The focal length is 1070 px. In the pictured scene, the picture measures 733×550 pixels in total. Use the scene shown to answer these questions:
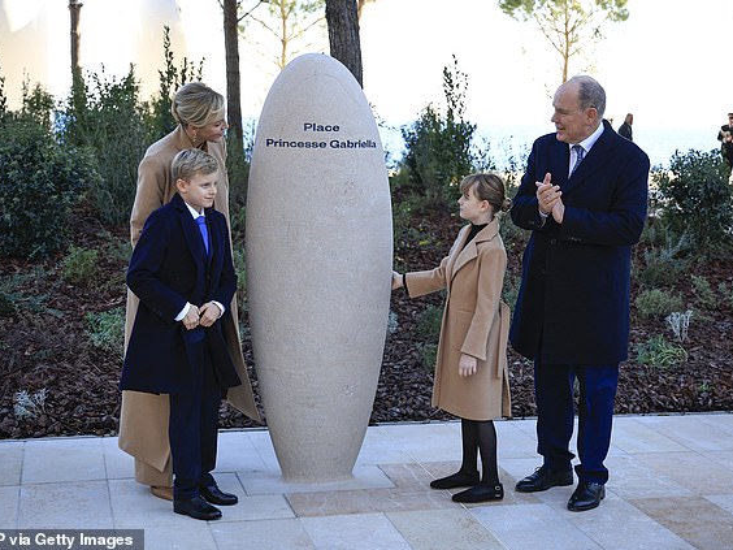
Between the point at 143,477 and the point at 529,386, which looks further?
the point at 529,386

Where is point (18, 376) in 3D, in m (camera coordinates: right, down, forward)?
(-2.09, 0.61, 6.41)

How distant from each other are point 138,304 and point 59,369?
2.21 meters

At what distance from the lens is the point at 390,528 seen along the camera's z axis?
14.4 ft

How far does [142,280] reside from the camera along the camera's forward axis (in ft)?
14.1

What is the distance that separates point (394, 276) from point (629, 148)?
1.20 meters

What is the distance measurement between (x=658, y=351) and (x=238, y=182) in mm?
4351

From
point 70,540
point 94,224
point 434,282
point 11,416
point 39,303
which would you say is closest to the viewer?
point 70,540

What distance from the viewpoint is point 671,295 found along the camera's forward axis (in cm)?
874

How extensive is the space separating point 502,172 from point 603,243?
24.4 ft

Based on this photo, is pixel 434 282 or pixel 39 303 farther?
pixel 39 303

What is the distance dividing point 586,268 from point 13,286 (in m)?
4.60

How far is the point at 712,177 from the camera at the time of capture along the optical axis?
9828 mm

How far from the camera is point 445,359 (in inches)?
191

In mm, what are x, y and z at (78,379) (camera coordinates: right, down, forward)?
(-1728, 624, 6418)

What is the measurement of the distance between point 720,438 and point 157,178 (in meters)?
3.43

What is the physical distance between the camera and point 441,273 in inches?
193

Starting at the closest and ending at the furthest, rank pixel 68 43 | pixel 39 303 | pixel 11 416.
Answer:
pixel 11 416, pixel 39 303, pixel 68 43

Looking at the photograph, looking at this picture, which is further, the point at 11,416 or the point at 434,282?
the point at 11,416

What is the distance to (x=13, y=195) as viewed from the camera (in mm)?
8493

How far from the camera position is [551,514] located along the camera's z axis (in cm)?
466

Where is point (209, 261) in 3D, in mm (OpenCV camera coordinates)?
(-654, -54, 4467)

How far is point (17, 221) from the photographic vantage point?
28.0 feet
